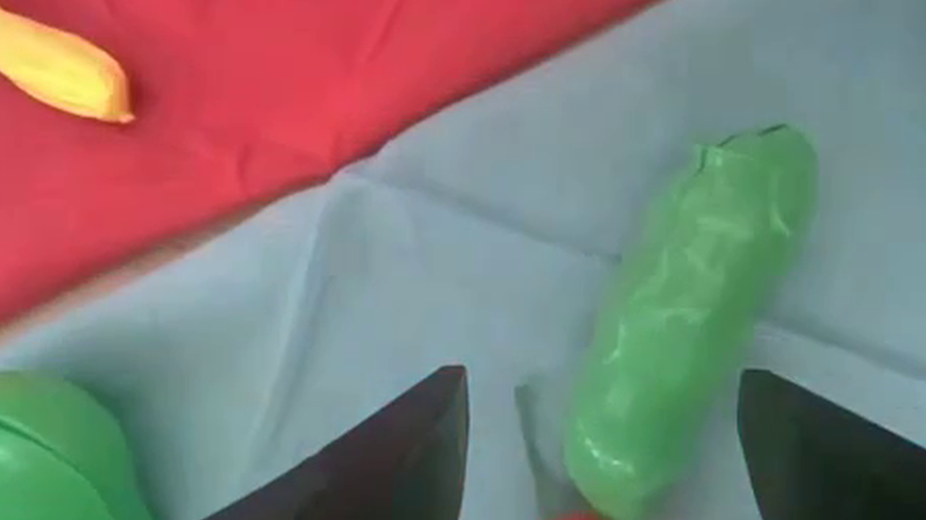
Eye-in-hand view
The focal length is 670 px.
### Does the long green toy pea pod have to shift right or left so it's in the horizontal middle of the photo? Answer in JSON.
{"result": "left"}

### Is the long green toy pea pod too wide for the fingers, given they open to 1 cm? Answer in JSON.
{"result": true}

